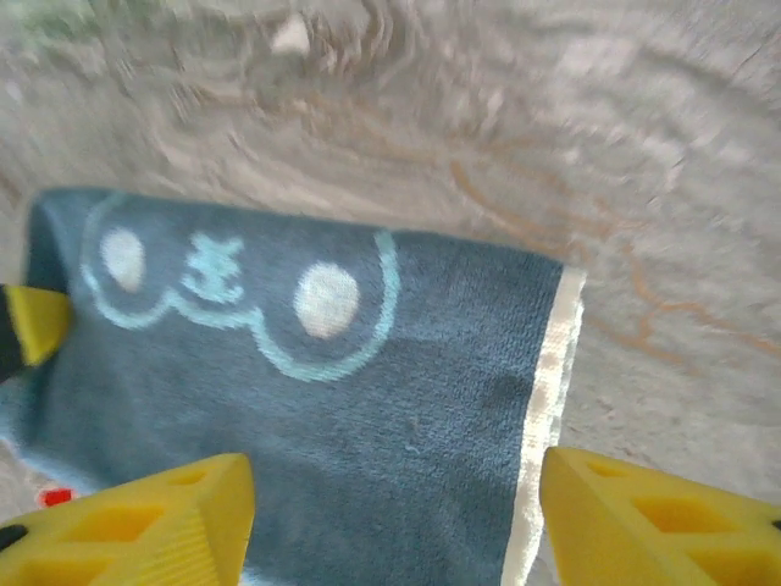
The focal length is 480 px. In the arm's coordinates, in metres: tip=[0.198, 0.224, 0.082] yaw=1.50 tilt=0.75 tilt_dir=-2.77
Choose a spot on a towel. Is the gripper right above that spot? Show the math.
Towel: pixel (383, 369)
Spot straight below the gripper: (464, 448)
Offset right in the picture ~ -0.026 m
Offset up in the picture ~ 0.024 m
Picture right, in the arm's axes = (cos(yaw), sin(yaw)) = (cos(1.50), sin(1.50)) = (0.071, 0.997)
Picture up, in the arm's axes = (-sin(yaw), cos(yaw)) = (-0.997, 0.071)
Move = offset right * picture right + offset up * picture up = -0.026 * (0.071, 0.997) + 0.024 * (-0.997, 0.071) = (-0.026, -0.024) m
New position = tip + move = (0.198, 0.224) + (-0.026, -0.024) = (0.172, 0.200) m
Distance to move = sqrt((-0.026)**2 + (-0.024)**2) = 0.035 m
Lined up (within 0.02 m)? 0.035 >= 0.02, so no
